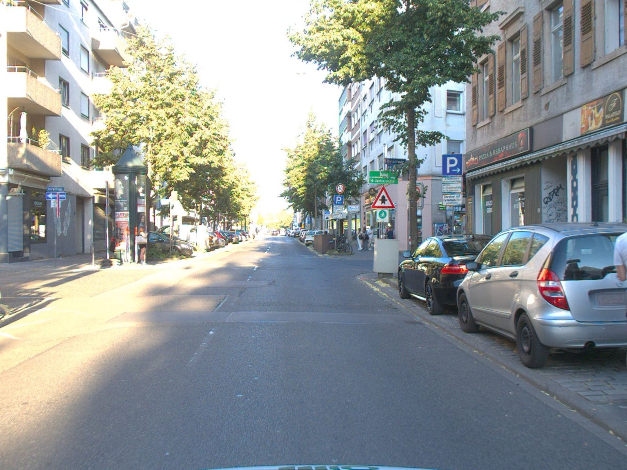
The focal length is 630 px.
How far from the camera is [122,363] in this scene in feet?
24.2

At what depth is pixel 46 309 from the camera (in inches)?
500

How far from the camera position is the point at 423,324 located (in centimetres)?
1108

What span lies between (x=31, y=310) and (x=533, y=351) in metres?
9.86

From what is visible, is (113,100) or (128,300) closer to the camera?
(128,300)

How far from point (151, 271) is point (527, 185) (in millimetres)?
13805

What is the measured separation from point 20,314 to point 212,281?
801 cm

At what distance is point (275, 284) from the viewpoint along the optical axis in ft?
61.5

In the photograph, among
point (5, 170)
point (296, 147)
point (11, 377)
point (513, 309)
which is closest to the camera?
point (11, 377)

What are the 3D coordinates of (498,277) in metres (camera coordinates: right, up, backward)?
(2.45, -0.53, -8.47)

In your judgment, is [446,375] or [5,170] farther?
[5,170]

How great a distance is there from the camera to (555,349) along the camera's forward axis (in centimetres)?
718

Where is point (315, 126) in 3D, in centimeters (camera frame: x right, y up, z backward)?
(22, 1103, -6745)

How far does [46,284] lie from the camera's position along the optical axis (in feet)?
60.6

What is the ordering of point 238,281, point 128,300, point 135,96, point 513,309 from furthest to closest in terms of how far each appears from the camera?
point 135,96 > point 238,281 > point 128,300 > point 513,309

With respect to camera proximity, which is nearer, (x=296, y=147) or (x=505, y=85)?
(x=505, y=85)

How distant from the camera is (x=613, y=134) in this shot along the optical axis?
44.4 feet

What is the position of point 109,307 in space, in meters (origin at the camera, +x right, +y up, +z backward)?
(-4.16, -1.41, -12.84)

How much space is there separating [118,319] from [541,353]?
23.9 ft

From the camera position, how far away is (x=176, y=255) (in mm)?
32576

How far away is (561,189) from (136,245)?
17.3 metres

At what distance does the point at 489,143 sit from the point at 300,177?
45.3 m

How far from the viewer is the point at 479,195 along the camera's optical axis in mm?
23523
